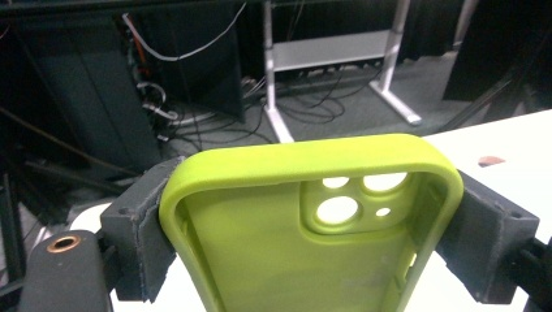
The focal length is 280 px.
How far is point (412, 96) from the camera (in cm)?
178.7
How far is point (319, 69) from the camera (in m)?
2.049
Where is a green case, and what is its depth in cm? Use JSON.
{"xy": [288, 250], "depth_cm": 8.9}
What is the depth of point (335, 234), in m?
0.090
